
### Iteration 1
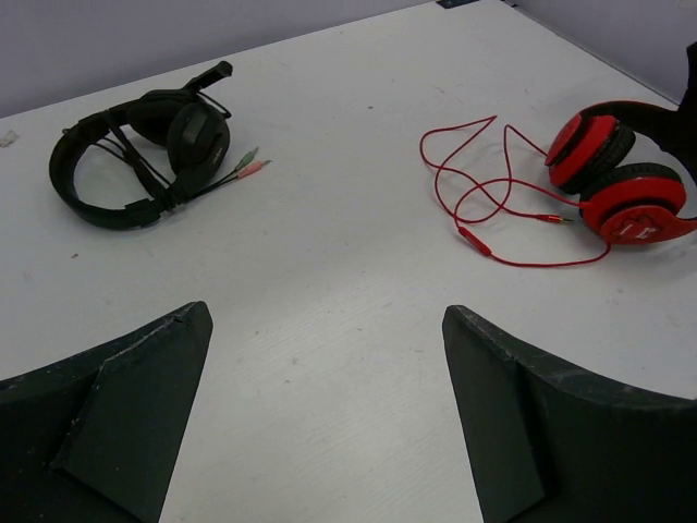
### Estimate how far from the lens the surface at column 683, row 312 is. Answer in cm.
41.4

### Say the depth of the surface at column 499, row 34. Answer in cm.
70.8

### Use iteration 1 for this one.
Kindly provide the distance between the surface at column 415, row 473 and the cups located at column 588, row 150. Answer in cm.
36.1

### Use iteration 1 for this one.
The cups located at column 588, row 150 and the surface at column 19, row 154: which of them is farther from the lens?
surface at column 19, row 154


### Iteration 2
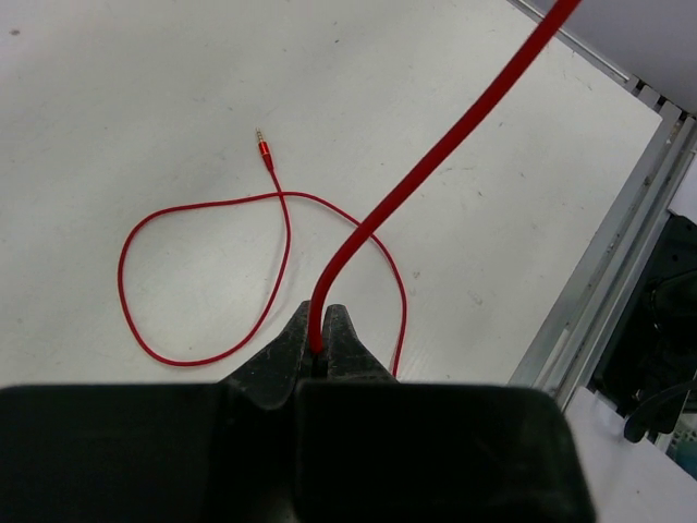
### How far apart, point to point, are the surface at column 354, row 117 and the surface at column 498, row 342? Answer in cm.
22.7

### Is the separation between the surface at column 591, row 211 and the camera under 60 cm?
Yes


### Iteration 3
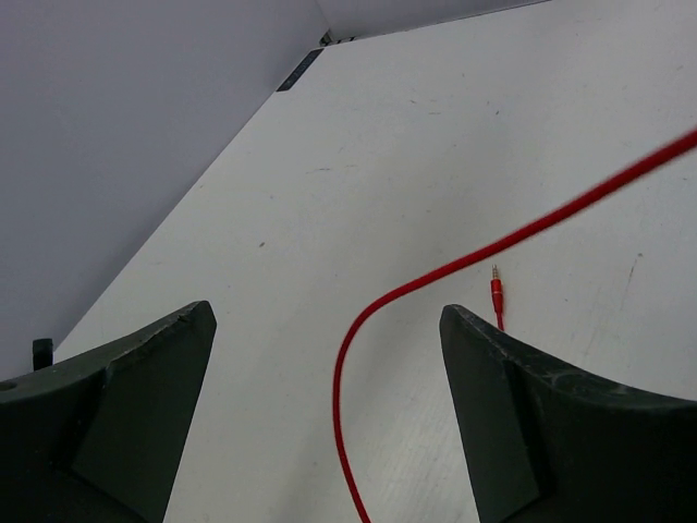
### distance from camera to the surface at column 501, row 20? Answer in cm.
50.1

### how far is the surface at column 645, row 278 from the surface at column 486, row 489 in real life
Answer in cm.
21.6

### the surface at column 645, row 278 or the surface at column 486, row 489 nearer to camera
surface at column 486, row 489

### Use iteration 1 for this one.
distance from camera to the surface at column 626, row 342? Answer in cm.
39.5

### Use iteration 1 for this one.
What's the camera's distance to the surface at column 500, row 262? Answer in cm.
44.4


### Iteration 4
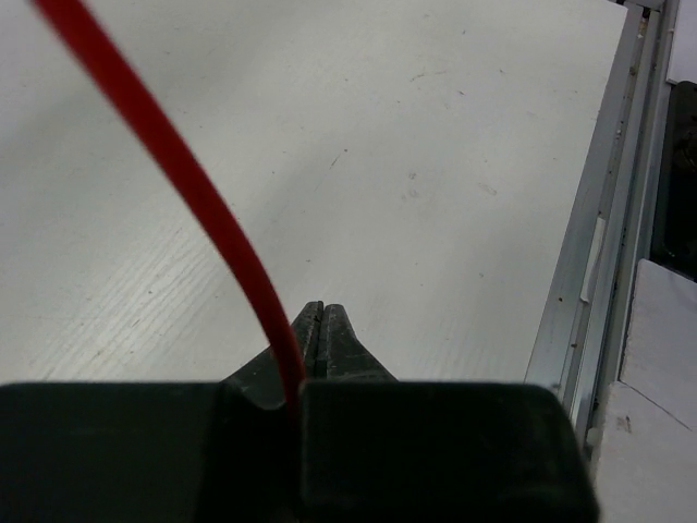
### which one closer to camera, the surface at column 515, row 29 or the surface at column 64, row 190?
surface at column 64, row 190

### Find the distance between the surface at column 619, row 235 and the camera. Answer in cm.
29.4

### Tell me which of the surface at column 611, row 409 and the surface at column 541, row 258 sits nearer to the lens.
surface at column 611, row 409

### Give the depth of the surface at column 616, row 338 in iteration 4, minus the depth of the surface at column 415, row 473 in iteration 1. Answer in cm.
-8.3

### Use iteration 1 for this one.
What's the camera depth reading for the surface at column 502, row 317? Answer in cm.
40.8

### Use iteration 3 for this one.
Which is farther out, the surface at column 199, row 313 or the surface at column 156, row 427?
surface at column 199, row 313

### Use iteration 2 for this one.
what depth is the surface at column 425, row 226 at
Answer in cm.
35.7

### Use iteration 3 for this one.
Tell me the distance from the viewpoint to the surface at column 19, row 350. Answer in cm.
50.0

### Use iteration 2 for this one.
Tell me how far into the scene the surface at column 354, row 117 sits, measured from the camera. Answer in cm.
37.8

